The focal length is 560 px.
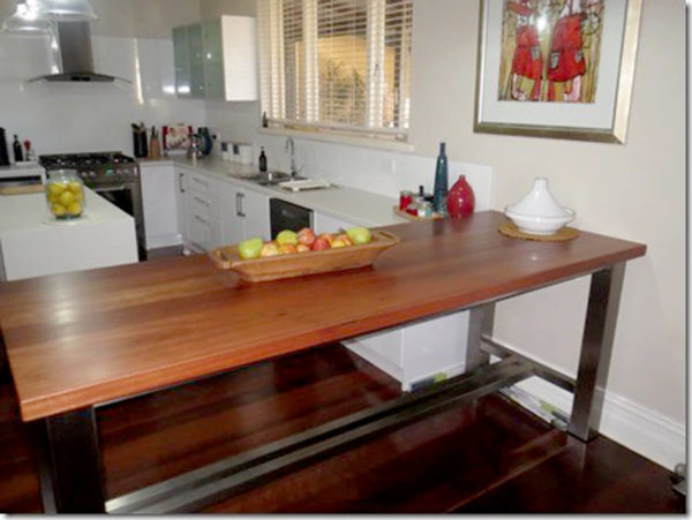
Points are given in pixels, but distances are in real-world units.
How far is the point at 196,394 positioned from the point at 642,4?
2576mm

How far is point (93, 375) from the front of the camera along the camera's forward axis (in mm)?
1124

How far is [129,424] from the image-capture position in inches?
101

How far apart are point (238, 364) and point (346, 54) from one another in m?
2.99

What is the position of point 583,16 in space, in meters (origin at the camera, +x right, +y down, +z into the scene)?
(0.96, -0.98, 2.25)

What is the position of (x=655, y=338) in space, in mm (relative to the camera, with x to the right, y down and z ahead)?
(1254, 318, 2252)

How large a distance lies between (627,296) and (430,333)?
92 cm

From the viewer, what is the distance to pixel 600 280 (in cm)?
221

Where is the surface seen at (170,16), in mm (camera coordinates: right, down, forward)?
(-1700, -2353, 5375)

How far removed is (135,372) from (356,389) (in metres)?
1.83

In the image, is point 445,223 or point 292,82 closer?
point 445,223

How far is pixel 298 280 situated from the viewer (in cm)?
173

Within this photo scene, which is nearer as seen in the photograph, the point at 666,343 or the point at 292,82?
the point at 666,343

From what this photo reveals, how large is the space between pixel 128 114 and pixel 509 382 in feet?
15.1

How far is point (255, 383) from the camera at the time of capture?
292cm

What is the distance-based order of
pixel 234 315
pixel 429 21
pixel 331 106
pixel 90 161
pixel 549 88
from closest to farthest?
pixel 234 315 < pixel 549 88 < pixel 429 21 < pixel 331 106 < pixel 90 161

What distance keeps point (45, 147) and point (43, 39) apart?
93 cm

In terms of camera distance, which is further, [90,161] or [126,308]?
[90,161]

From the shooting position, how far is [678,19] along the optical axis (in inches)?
77.2

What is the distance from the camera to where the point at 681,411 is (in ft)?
7.28

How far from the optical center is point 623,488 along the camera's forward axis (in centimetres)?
215

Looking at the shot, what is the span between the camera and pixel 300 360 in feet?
10.4

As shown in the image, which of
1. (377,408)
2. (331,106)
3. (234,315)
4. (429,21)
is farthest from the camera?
(331,106)
